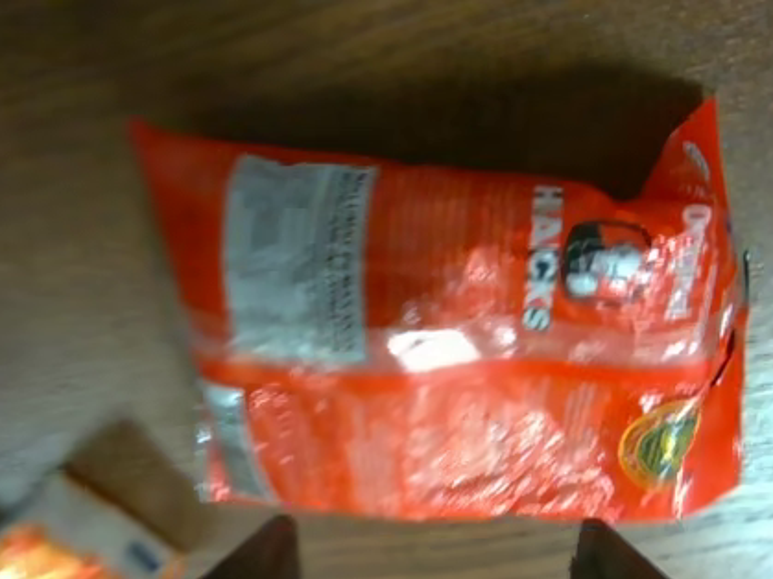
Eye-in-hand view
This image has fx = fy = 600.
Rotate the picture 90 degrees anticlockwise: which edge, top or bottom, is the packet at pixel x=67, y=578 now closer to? bottom
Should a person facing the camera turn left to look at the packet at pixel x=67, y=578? no
